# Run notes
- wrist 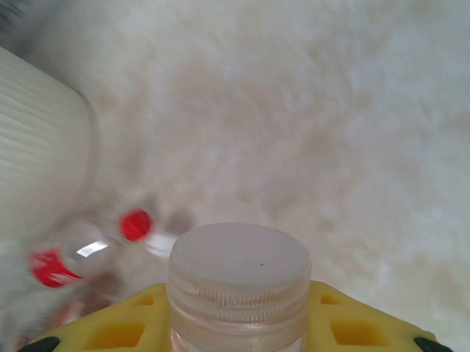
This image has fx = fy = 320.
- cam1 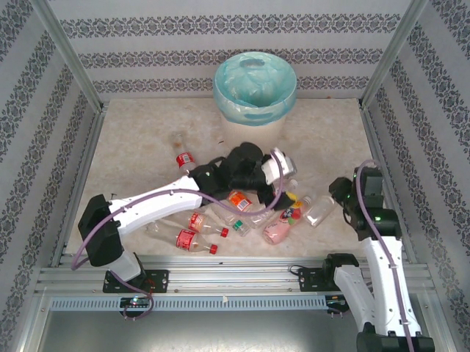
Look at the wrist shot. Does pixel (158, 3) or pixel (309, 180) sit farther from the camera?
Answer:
Pixel (158, 3), it's more distant.
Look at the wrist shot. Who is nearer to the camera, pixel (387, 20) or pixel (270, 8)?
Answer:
Pretty sure it's pixel (387, 20).
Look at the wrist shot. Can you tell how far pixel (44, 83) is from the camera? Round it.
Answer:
Somewhere near 14 inches.
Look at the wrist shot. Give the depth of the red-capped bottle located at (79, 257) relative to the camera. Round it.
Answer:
12 inches or so.
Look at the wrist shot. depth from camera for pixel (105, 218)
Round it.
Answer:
14 inches, roughly.
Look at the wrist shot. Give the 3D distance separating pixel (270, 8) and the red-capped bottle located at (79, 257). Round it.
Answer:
That's roughly 13 inches.
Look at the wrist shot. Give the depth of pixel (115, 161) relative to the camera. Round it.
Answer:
15 inches from the camera.
